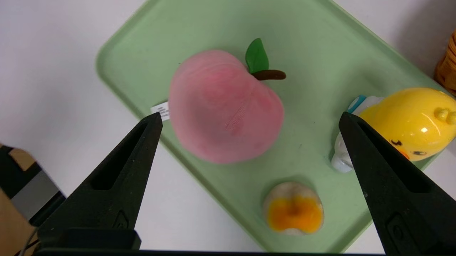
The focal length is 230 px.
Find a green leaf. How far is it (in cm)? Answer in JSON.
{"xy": [257, 60], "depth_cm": 24.2}
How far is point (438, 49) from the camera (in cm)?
27.6
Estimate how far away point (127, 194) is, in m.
0.079
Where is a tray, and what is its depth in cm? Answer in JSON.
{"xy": [339, 64], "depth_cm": 28.3}
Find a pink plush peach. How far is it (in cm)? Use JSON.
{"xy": [227, 108], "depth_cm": 20.1}
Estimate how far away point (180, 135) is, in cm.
23.3
